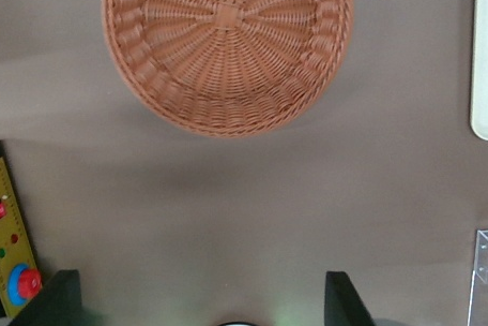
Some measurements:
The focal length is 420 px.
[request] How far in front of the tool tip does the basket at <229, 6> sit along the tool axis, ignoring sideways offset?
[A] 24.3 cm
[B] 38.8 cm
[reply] [B]
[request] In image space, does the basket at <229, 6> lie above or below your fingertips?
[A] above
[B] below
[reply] [A]
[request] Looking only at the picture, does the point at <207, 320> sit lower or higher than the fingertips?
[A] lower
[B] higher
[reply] [A]
